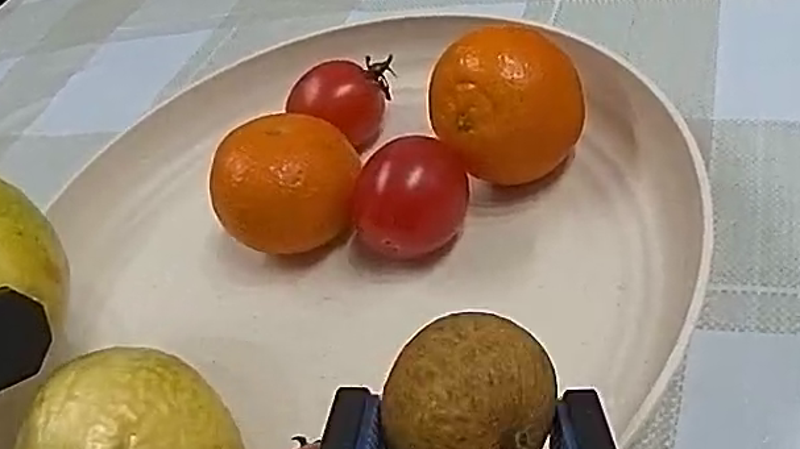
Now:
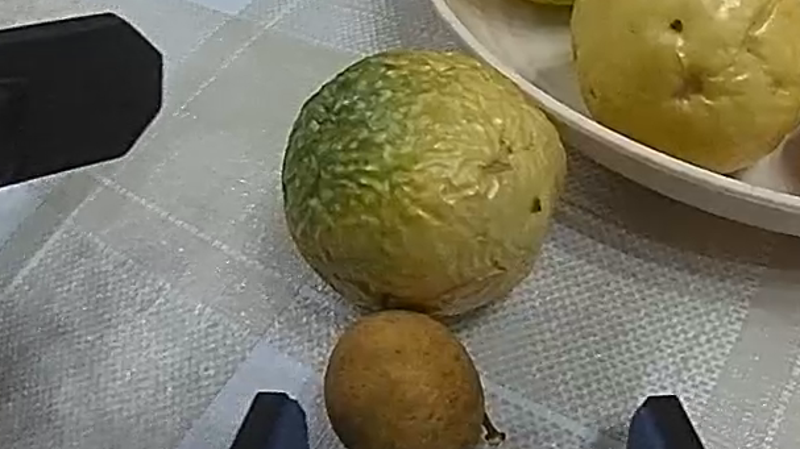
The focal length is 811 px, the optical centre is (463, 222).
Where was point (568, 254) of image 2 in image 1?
out of view
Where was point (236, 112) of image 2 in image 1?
out of view
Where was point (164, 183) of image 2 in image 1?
out of view
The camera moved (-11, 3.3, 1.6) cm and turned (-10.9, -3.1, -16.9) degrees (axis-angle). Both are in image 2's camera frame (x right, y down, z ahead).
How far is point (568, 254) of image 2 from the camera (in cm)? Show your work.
In image 1: out of view, so can't triangulate
Estimated depth ≈ 15.4 cm
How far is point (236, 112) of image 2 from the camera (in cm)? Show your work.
In image 1: out of view, so can't triangulate
Estimated depth ≈ 18.7 cm
